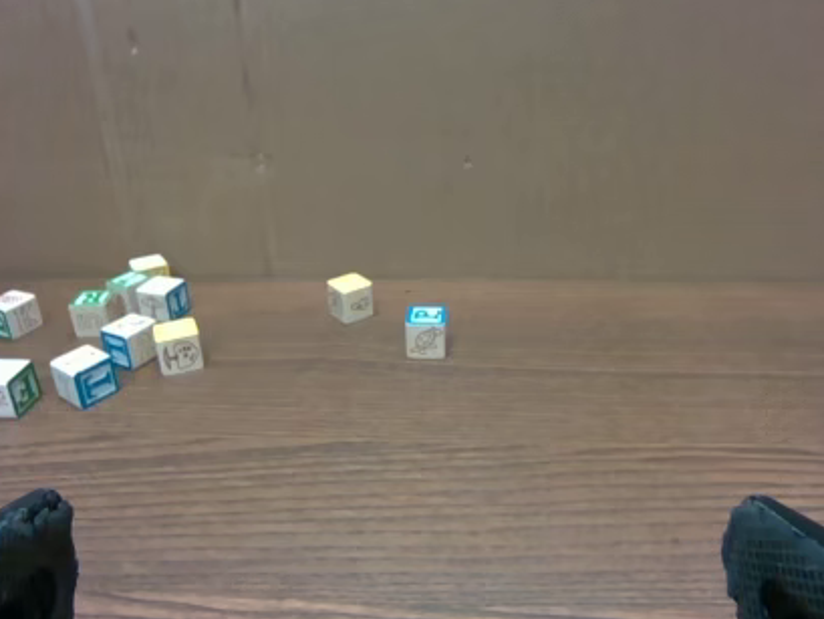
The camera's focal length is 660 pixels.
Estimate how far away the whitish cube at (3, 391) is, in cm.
44.7
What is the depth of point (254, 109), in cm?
58.6
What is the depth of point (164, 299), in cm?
55.0
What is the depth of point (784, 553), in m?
0.081
